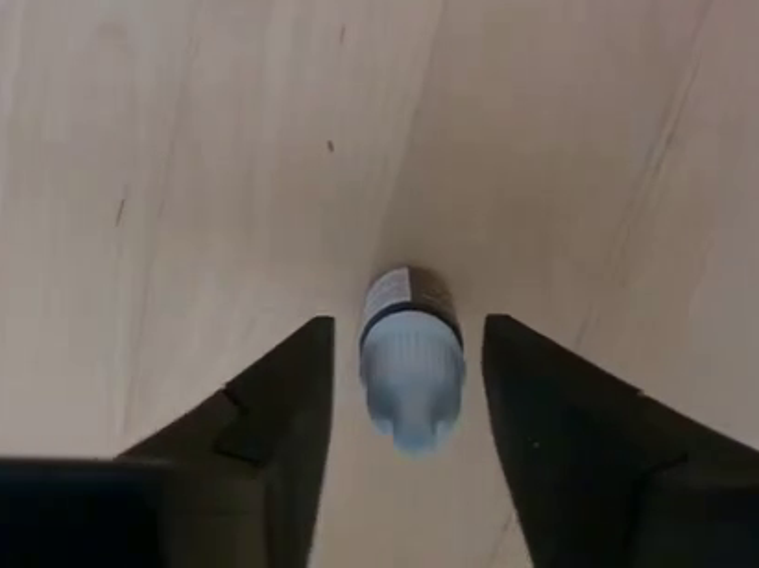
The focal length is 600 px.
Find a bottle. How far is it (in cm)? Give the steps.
Position in the image: (410, 336)
Endpoints: (361, 361), (464, 361)
Apparent span = 464 - 361 = 103 px
True span ≈ 1.6 cm
Depth = focal length · true span / apparent span = 600 · 1.6 / 103 = 9.3 cm
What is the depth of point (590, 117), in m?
0.117
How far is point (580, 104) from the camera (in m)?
0.117
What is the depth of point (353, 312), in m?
0.129
